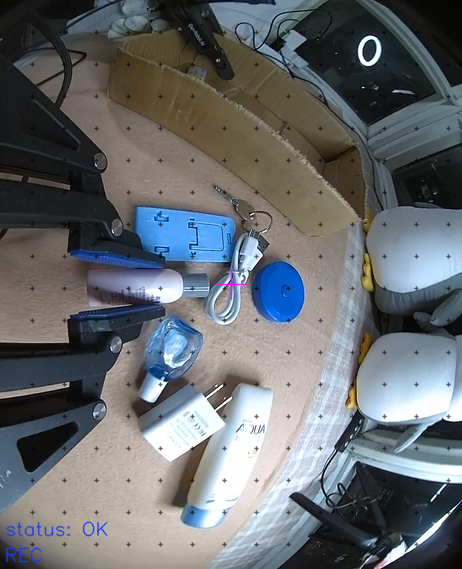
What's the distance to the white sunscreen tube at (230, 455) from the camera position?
0.121 m
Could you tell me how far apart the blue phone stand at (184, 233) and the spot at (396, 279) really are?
0.274 m
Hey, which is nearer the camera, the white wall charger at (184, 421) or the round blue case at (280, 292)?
the white wall charger
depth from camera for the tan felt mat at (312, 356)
0.196 m
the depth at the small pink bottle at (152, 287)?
0.115 m
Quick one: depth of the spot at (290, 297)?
0.173 m
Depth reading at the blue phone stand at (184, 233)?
0.147 m
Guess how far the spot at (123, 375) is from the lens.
0.124 m
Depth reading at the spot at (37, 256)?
0.107 m
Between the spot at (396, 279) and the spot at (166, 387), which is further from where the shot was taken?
the spot at (396, 279)
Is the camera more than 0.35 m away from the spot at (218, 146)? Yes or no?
no
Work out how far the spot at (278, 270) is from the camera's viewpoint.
0.171 m
